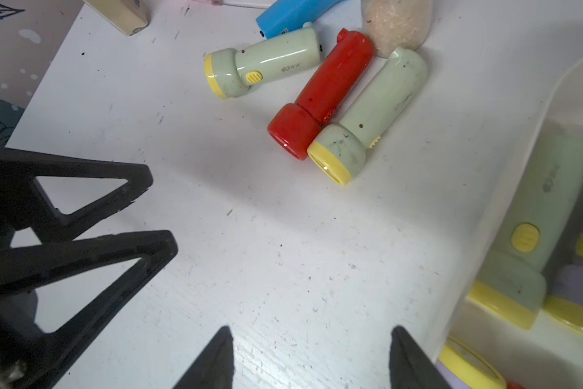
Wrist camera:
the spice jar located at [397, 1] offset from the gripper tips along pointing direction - 19.3 cm.
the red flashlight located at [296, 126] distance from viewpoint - 24.4 cm.
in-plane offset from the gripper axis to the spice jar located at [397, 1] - Right: 6.5 cm / up: 11.1 cm.
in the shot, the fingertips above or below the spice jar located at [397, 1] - Below.
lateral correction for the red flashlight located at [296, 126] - Left.
